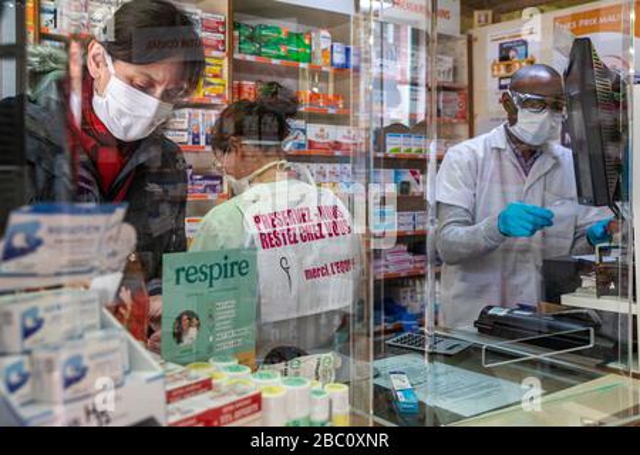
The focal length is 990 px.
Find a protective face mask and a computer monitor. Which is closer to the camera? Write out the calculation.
Protective face mask: at (128, 108), depth ≈ 177.5 cm
Computer monitor: at (593, 125), depth ≈ 209.7 cm
Depths: 177.5 < 209.7
Closer to the camera: protective face mask
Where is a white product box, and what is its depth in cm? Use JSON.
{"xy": [77, 368], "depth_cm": 122.7}
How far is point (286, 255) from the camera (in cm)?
177.7
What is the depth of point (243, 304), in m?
1.561
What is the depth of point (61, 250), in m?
1.228
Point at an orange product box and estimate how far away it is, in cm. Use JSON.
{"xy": [215, 410], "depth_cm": 133.7}
